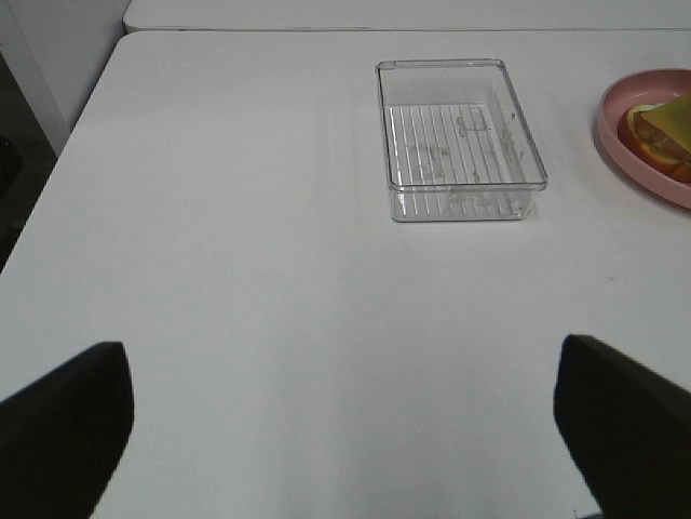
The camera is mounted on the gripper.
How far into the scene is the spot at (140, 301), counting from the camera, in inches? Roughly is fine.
Roughly 17 inches from the viewpoint.
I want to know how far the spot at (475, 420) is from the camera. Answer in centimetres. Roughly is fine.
36 centimetres or so.
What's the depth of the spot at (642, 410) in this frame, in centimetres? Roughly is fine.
Its depth is about 9 centimetres.
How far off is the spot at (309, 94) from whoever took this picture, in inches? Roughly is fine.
About 24 inches from the camera.
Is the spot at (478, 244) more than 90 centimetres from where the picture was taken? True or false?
False
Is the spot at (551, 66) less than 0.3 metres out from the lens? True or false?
False
